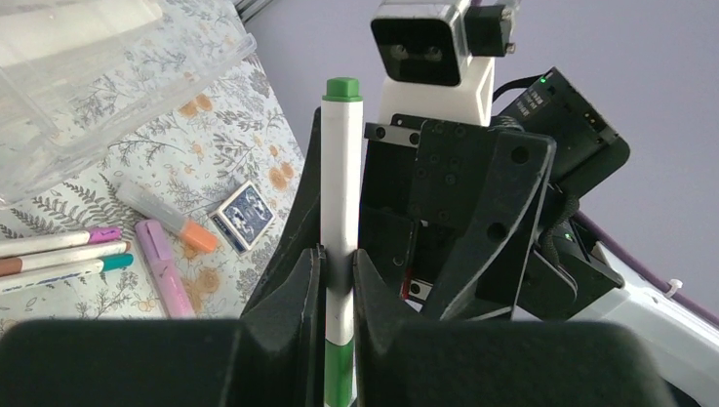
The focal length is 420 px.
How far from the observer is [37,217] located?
337mm

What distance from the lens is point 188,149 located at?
52.1cm

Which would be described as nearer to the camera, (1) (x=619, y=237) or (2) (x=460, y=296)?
(2) (x=460, y=296)

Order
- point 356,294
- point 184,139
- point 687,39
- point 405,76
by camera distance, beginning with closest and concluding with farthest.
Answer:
1. point 356,294
2. point 405,76
3. point 184,139
4. point 687,39

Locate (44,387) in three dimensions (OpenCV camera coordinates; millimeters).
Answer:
(-23, 14, 30)

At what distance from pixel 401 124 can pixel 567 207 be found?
12.4cm

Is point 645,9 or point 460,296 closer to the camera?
point 460,296

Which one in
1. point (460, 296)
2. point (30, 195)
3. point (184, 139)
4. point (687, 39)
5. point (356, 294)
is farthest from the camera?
point (687, 39)

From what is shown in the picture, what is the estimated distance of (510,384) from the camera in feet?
0.10

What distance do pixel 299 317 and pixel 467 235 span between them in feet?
0.35

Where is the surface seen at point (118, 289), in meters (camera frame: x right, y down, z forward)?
(-0.219, 0.078, 0.371)

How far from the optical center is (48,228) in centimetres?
34.0

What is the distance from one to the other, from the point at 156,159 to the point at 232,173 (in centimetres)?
12.1

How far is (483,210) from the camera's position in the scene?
175mm

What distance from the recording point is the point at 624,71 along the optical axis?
640 millimetres

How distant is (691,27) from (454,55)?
24.52 inches

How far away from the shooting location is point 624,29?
0.63m

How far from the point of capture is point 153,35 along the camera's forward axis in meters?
0.55

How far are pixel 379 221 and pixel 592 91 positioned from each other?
0.59 metres

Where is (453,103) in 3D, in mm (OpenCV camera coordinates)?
(46, -50, 210)

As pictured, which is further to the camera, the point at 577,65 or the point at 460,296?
the point at 577,65

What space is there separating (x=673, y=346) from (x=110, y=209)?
49.0cm

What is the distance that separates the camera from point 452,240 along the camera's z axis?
219 mm
